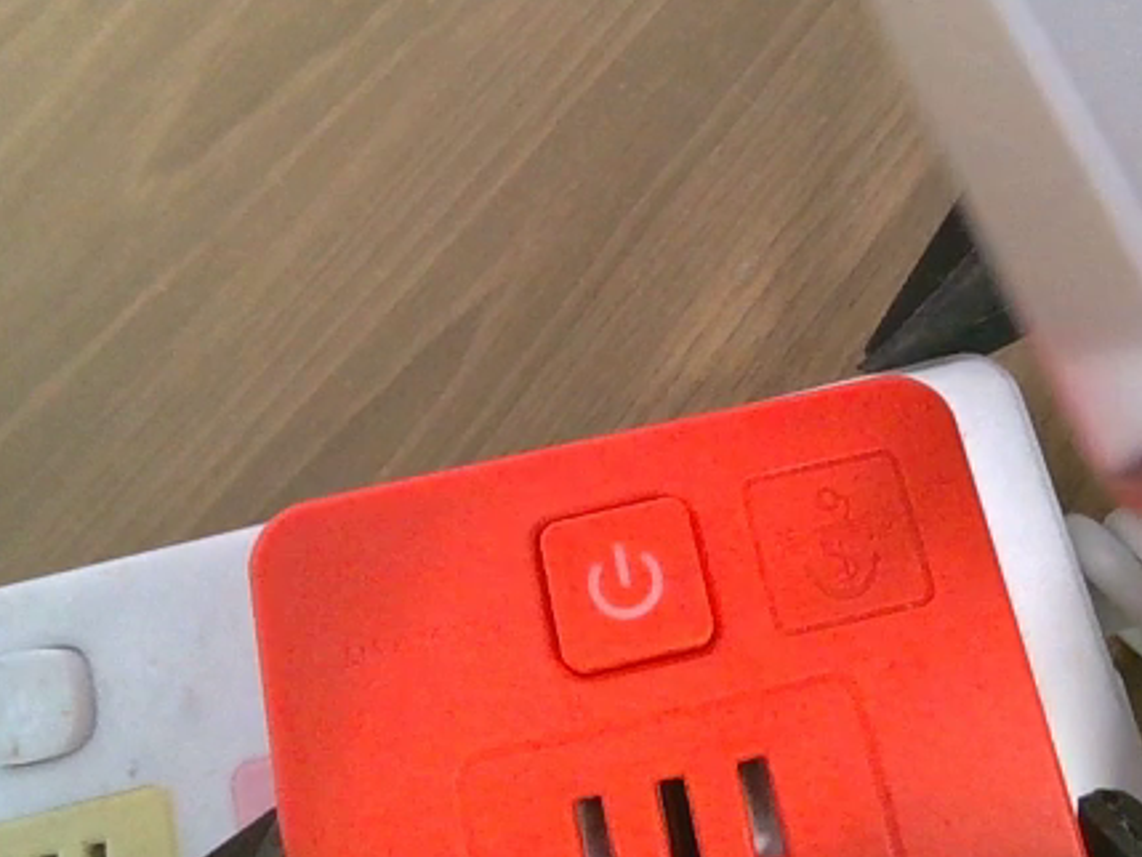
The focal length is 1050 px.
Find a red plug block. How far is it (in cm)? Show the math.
Pixel: (677, 810)
Endpoints: (285, 837), (1051, 740)
Size in pixels = √((1051 − 285)² + (837 − 740)²) = 772 px
Physical size ≈ 5.8 cm
Distance = focal length × physical size / size in pixels = 1050 × 5.8 / 772 = 7.9 cm
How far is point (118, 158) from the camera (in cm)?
20.2
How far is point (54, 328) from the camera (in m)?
0.193
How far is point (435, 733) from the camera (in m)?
0.078
